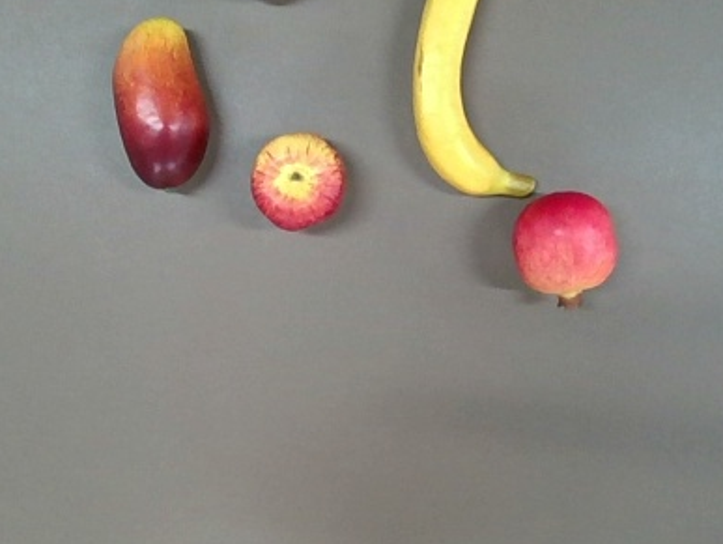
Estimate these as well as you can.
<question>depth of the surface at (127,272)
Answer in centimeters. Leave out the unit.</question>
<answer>60.0</answer>
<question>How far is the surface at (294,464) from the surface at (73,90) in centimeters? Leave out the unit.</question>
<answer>35.7</answer>
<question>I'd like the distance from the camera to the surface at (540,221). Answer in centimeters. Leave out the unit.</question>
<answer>53.4</answer>
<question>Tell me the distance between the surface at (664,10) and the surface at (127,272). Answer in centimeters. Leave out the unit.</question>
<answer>46.6</answer>
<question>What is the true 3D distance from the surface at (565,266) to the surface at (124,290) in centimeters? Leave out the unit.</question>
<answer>35.3</answer>
